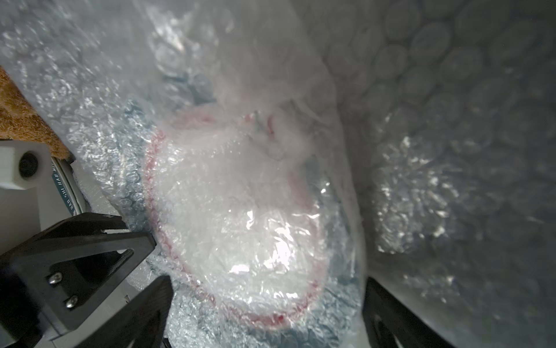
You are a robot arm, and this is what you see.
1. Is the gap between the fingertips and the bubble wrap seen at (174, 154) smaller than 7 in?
Yes
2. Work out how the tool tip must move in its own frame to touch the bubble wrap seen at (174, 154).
2.5 in to the left; 1.6 in up; 2.3 in forward
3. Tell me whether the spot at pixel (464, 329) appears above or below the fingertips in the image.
Below
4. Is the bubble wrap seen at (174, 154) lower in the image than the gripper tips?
No
